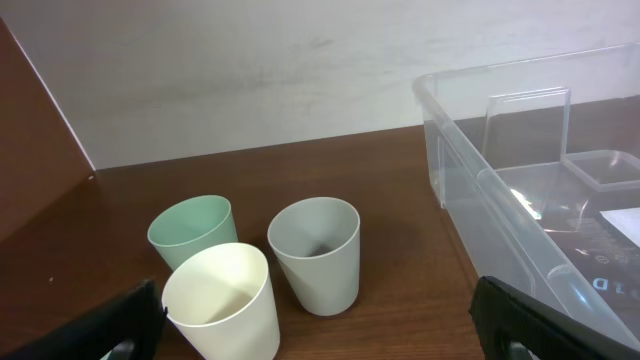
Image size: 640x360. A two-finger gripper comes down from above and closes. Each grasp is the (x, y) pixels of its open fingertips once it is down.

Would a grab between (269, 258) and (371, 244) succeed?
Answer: Yes

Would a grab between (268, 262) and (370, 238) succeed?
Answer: Yes

